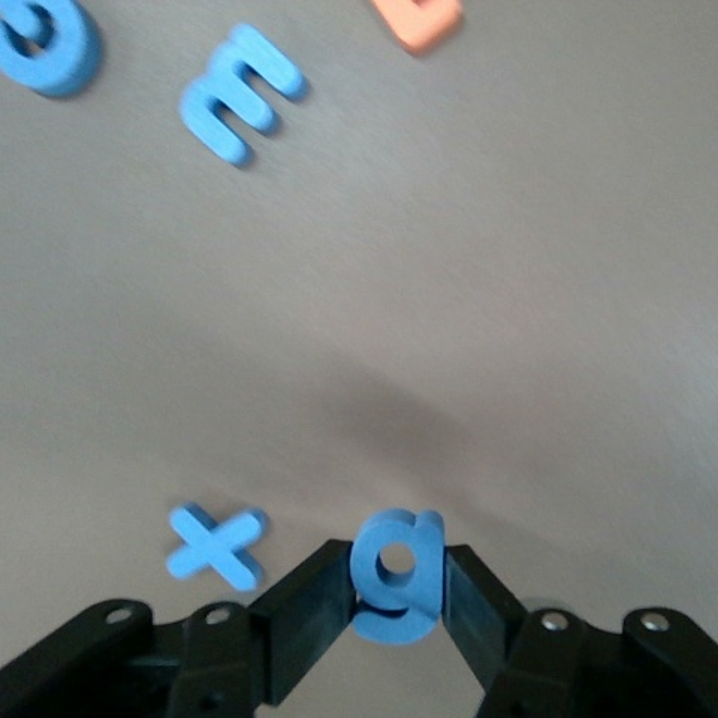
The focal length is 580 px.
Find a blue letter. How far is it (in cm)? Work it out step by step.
Location: (403, 605)
Endpoints: (397, 509), (397, 643)
Apparent span = 643 - 509 = 134 px
Physical span ~ 3.4 cm
Depth = focal length * physical span / apparent span = 580 * 3.4 / 134 = 14.7 cm
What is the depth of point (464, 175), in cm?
18.5
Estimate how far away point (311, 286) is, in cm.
19.2
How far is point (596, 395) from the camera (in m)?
0.194
